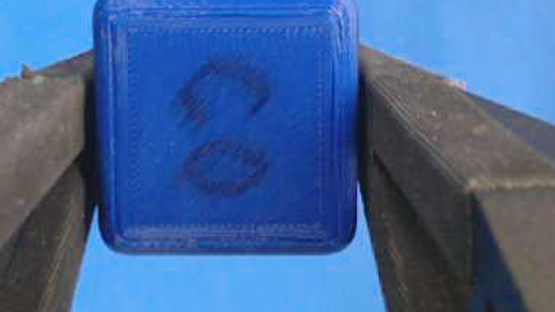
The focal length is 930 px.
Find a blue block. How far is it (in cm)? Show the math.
Position in the image: (226, 111)
Edges: (96, 112), (356, 112)
Span in pixels = 356 - 96 = 260 px
Actual span: about 3.7 cm
Distance = focal length * actual span / span in pixels = 930 * 3.7 / 260 = 13.2 cm
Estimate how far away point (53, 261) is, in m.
0.130
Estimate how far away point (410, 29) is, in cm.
30.9
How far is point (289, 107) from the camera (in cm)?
13.0
